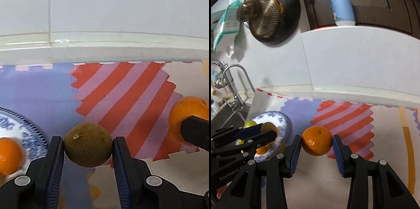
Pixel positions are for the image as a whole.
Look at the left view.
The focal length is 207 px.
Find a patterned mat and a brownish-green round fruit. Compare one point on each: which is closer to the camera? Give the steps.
Patterned mat: pixel (123, 83), depth ~ 34.2 cm
Brownish-green round fruit: pixel (88, 145), depth ~ 11.5 cm
Comparison: 11.5 < 34.2
Closer to the camera: brownish-green round fruit
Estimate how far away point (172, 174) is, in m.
0.222
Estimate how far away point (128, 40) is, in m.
0.361
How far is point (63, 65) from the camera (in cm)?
35.0
